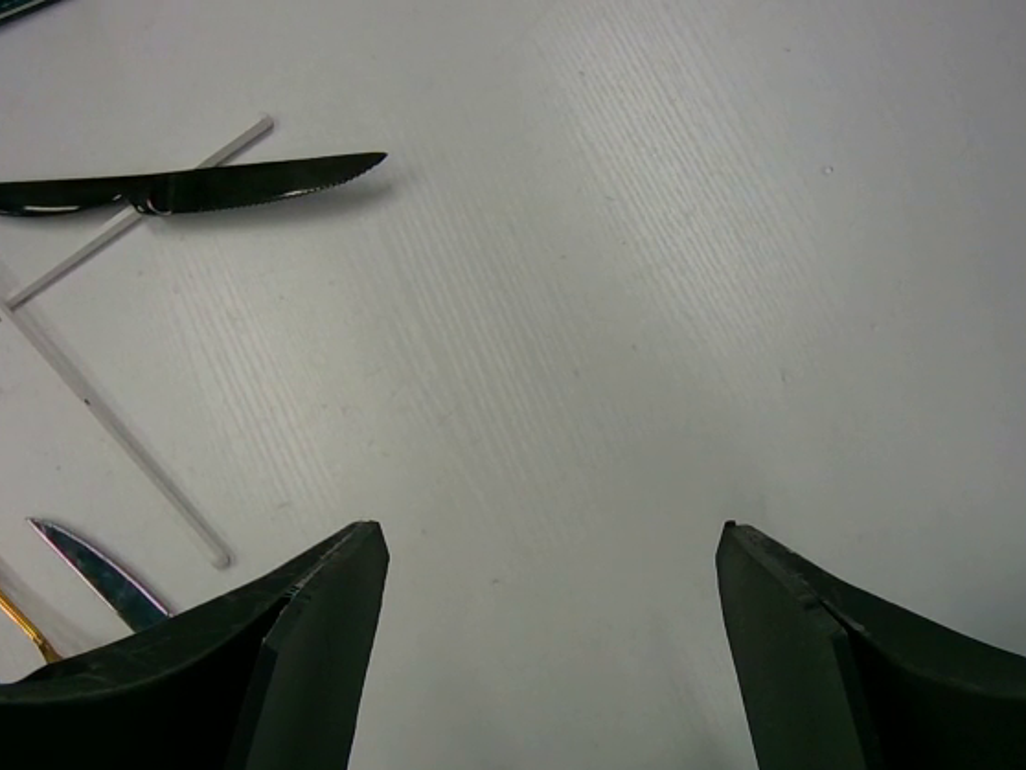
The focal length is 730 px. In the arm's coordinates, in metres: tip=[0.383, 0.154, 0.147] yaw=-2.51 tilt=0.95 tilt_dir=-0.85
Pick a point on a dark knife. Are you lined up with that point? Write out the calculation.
Dark knife: pixel (168, 184)
Where the gripper would land if lowered vertically: (594, 522)
Error right in the image: about -0.186 m
Error up in the image: about 0.147 m
Image right, in the arm's axes = (cos(yaw), sin(yaw)) = (cos(-2.51), sin(-2.51)) = (-0.807, -0.590)
Image up, in the arm's axes = (-sin(yaw), cos(yaw)) = (0.590, -0.807)
Move = error right * image right + error up * image up = -0.186 * (-0.807, -0.590) + 0.147 * (0.590, -0.807) = (0.237, -0.009) m
Goal = tip + move = (0.383, 0.154) + (0.237, -0.009) = (0.620, 0.145) m
Distance to move = sqrt(0.237^2 + (-0.009)^2) = 0.237 m
Lined up (within 0.02 m)? 0.237 >= 0.02, so no
